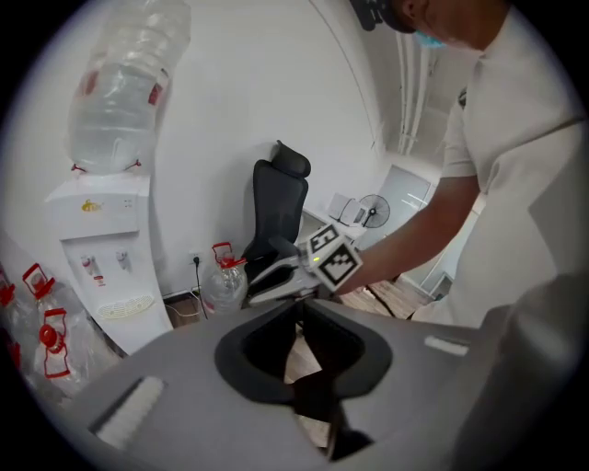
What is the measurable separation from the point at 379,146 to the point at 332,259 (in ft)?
10.210

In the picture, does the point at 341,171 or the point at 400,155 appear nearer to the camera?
the point at 341,171

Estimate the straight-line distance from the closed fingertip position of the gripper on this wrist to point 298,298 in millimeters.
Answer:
120

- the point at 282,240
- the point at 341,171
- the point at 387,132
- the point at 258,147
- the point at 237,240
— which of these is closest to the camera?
the point at 282,240

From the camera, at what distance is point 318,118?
859 mm

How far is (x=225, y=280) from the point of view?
632 millimetres

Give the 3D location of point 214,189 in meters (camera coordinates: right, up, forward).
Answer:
(-0.407, 0.229, 0.626)

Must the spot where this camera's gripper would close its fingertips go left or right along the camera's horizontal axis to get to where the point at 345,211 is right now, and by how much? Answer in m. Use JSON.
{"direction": "right", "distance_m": 0.456}

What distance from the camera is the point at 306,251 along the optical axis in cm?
23.7

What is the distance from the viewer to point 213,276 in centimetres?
62.7

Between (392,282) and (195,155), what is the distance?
315.7 centimetres

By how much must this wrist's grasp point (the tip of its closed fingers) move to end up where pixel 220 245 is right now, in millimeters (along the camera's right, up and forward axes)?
(-403, -4, 568)

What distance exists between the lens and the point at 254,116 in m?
0.560

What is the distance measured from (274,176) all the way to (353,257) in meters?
0.691

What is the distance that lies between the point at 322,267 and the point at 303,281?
49mm

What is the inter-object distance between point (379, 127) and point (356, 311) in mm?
2920

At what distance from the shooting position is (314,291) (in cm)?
22.0

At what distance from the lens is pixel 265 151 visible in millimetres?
723

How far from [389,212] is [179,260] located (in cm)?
341.9

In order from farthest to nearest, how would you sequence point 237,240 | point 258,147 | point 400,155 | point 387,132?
point 400,155, point 387,132, point 237,240, point 258,147

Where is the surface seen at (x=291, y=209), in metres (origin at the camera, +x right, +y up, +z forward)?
(-0.030, 0.174, 0.952)

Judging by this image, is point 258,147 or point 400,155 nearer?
point 258,147

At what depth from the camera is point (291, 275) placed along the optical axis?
0.233 m

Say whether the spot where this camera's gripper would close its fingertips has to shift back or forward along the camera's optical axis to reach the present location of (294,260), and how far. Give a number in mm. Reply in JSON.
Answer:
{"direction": "forward", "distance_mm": 157}

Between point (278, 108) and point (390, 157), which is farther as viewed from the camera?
point (390, 157)

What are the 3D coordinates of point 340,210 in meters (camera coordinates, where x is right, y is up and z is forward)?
(0.424, 0.231, 1.281)

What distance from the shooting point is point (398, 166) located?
2664 millimetres
